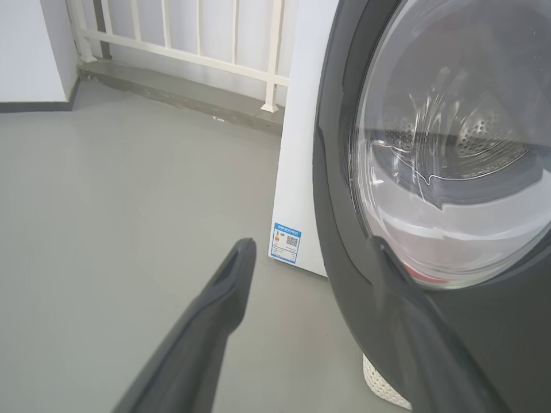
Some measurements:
Q: distance camera the spot at pixel 55,244
[a] 2.3 feet [b] 1.4 feet
A: [a]
Q: What distance separates the spot at pixel 138,46 from the camera?
[a] 4.3 feet [b] 2.6 feet
A: [a]
Q: Which is closest to the camera between the spot at pixel 104,188 and the spot at pixel 255,124?
[a] the spot at pixel 255,124 [b] the spot at pixel 104,188
A: [b]
Q: Can you tell if the spot at pixel 153,14 is more than 3 feet away from the camera?
[a] Yes [b] No
A: [a]
Q: How far away does the spot at pixel 127,34 sit from the point where this was shot?
[a] 9.3 feet [b] 4.3 feet [c] 6.4 feet
A: [b]
